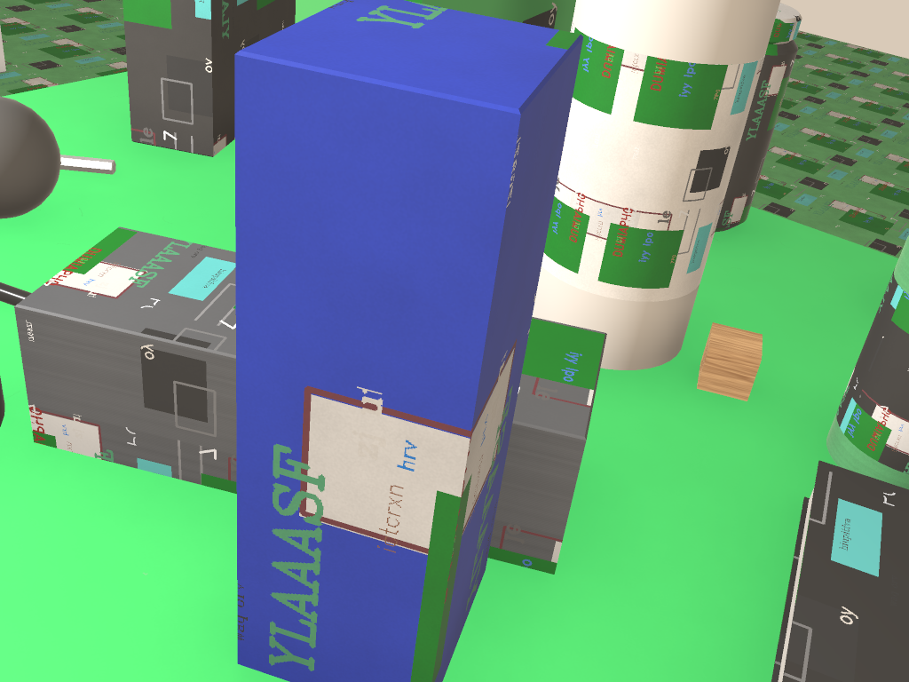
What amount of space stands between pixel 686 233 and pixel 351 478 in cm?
25.2

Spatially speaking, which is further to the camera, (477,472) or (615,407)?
(615,407)

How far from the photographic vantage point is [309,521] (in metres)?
0.267

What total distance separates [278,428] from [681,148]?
0.812ft

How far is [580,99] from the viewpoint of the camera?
1.417 ft

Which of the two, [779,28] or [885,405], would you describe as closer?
[885,405]

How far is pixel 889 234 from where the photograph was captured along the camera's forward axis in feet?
8.310

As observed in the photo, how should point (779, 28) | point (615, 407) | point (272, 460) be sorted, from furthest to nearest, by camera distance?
point (779, 28), point (615, 407), point (272, 460)

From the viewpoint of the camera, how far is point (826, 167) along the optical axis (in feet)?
9.600

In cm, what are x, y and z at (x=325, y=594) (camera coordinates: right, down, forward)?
(-3.7, 7.4, 28.0)

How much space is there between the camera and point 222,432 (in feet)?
1.181

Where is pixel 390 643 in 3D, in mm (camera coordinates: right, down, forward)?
(-19, 88, 282)

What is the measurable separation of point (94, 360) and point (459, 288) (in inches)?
7.67

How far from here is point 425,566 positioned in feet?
0.860

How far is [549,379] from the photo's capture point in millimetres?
351

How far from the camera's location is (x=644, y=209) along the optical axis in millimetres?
437

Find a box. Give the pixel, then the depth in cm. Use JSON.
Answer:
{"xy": [383, 322], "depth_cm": 22.8}

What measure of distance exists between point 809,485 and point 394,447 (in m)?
0.249
